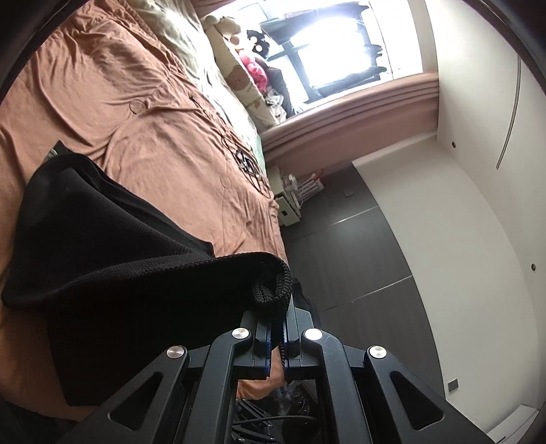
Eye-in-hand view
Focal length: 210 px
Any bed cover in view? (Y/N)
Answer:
Y
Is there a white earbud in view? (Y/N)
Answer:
N
